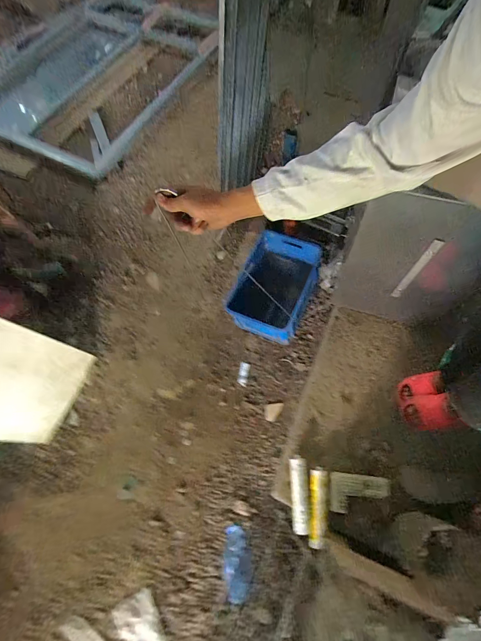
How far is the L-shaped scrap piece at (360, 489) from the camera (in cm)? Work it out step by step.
Edges: (329, 492), (390, 492)
Real size ≈ 20.4 cm
Apparent size = 390 - 329 = 61 px
Focal length ≈ 300 px
Depth = focal length · real size / apparent size = 300 · 20.4 / 61 = 100.3 cm
